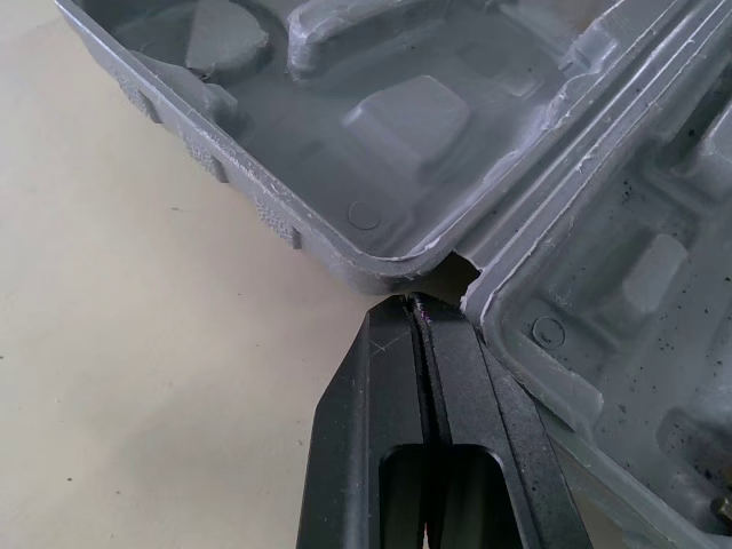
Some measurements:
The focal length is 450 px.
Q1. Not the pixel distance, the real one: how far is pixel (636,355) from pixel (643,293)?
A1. 1.6 cm

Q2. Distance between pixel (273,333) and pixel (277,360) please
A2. 0.6 cm

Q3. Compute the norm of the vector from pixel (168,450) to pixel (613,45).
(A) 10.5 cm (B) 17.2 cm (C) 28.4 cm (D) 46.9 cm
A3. (B) 17.2 cm

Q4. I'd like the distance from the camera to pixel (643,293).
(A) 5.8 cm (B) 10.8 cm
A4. (B) 10.8 cm

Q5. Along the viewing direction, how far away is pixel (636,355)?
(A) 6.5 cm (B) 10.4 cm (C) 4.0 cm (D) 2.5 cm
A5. (B) 10.4 cm

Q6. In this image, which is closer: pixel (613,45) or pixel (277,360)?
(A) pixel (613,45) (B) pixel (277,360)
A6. (B) pixel (277,360)

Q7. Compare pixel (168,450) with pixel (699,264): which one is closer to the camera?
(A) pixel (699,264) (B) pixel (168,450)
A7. (B) pixel (168,450)

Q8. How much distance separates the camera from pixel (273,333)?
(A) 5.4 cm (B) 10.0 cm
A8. (B) 10.0 cm

